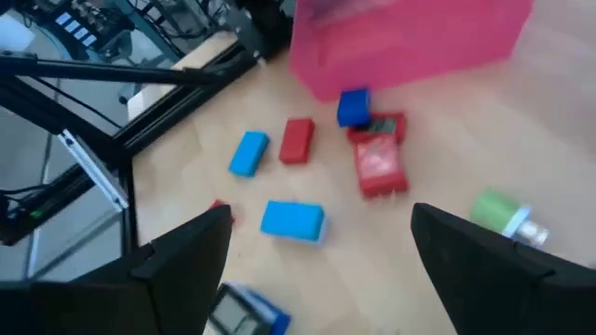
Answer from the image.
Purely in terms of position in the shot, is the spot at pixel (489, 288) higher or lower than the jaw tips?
Lower.
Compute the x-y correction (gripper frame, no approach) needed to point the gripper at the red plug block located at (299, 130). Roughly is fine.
Left 1 cm, down 3 cm.
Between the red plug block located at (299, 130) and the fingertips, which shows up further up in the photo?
The red plug block located at (299, 130).
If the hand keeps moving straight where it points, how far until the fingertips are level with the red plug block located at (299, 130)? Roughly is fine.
28 cm.
